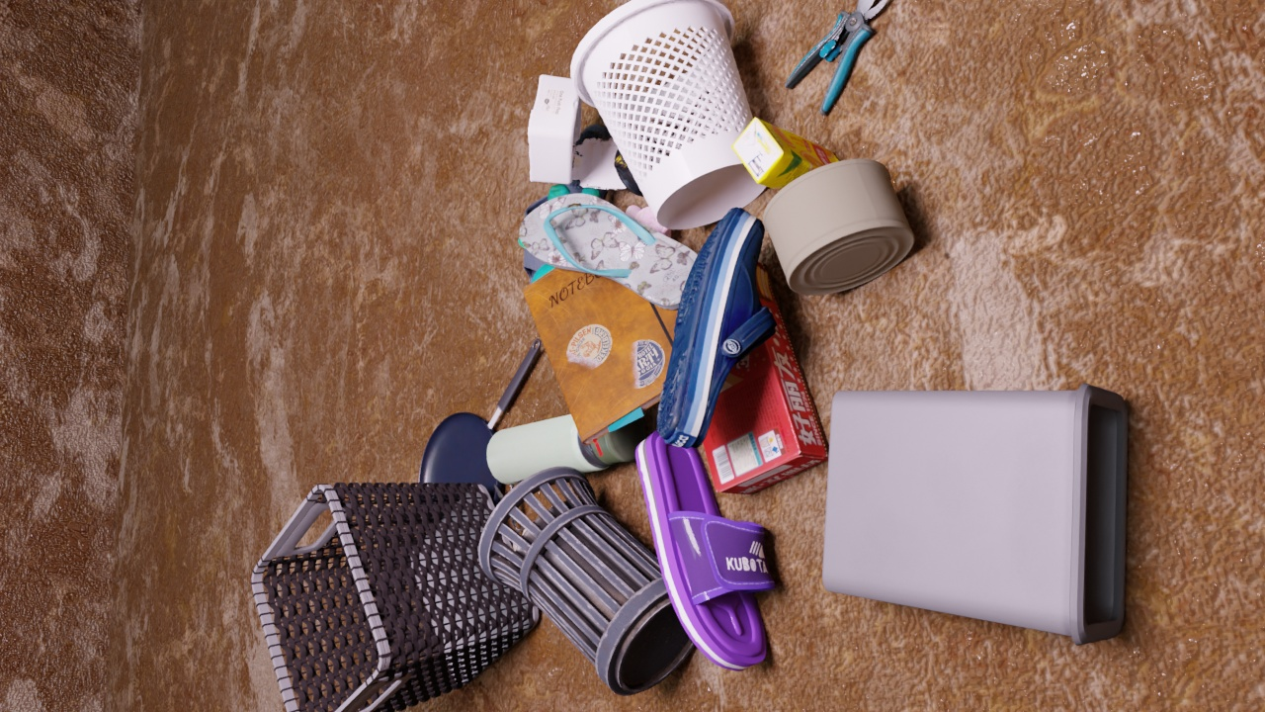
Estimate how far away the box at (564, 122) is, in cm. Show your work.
Edge pixels: (565, 77), (565, 184)
Real span across the line of sight ≈ 13.4 cm
Span in the image = 184 − 77 = 107 px
Focal length ≈ 910 px
Depth = focal length × real span ÷ span in the image = 910 × 13.4 ÷ 107 = 114.0 cm
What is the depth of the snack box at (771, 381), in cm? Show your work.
Edge pixels: (758, 266), (822, 462)
Real span across the line of sight ≈ 22.0 cm
Span in the image = √((822 − 758)² + (462 − 266)²) = 206 px
Depth = focal length × real span ÷ span in the image = 910 × 22.0 ÷ 206 = 97.2 cm
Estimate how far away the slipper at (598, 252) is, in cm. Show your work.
Edge pixels: (519, 226), (694, 263)
Real span across the line of sight ≈ 20.5 cm
Span in the image = √((694 − 519)² + (263 − 226)²) = 179 px
Depth = focal length × real span ÷ span in the image = 910 × 20.5 ÷ 179 = 104.2 cm
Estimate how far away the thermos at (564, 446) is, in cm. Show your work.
Edge pixels: (486, 457), (643, 432)
Real span across the line of sight ≈ 20.1 cm
Span in the image = √((643 − 486)² + (457 − 432)²) = 159 px
Depth = focal length × real span ÷ span in the image = 910 × 20.1 ÷ 159 = 115.0 cm
